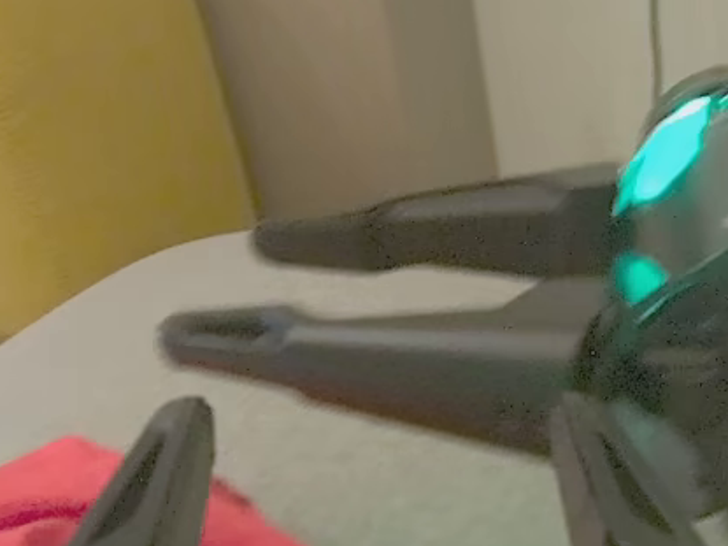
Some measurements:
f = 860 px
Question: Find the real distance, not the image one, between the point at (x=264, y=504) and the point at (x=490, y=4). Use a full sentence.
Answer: Measured point to point, the point at (x=264, y=504) and the point at (x=490, y=4) are 857 mm apart.

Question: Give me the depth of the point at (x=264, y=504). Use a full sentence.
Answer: The range from the camera to the point at (x=264, y=504) is 307 mm.

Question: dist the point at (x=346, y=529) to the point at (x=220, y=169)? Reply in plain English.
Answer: Straight-line distance, the point at (x=346, y=529) to the point at (x=220, y=169): 657 mm.

